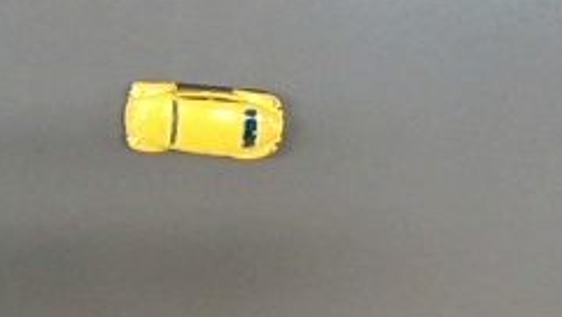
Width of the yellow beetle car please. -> The yellow beetle car: about 4.5 centimetres.
